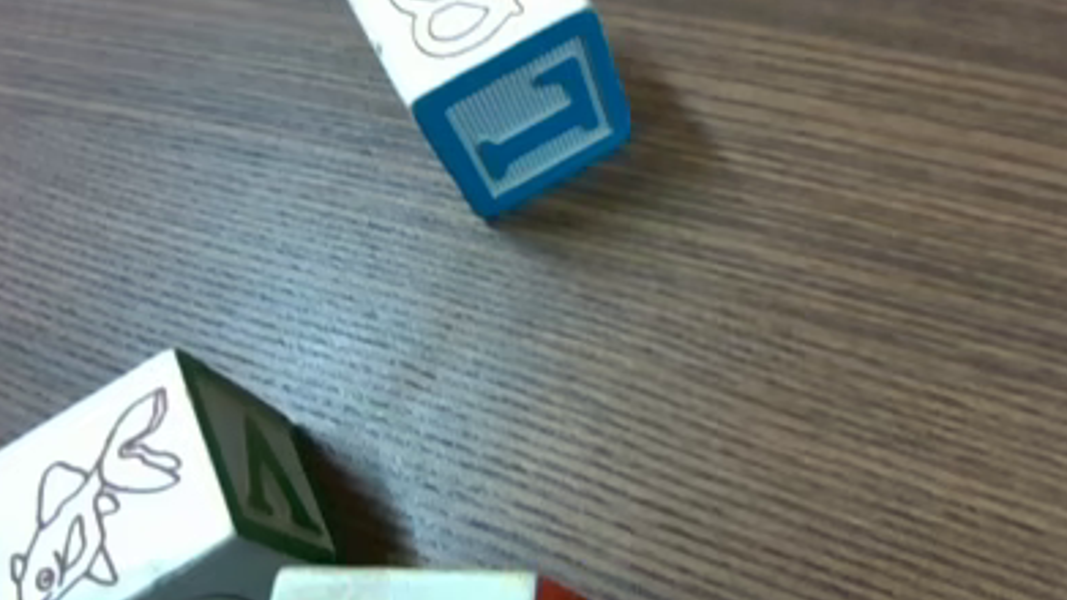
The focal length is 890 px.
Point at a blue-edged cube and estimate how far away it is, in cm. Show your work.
Location: (470, 1)
Edges: (408, 105), (588, 2)
Span in the image = √((588 − 408)² + (105 − 2)²) = 207 px
Real span ≈ 2.8 cm
Depth = focal length × real span ÷ span in the image = 890 × 2.8 ÷ 207 = 12.0 cm
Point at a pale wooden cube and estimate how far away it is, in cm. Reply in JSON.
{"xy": [148, 503], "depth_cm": 10.4}
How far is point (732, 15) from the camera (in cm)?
15.5
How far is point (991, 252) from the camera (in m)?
0.13
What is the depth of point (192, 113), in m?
0.17
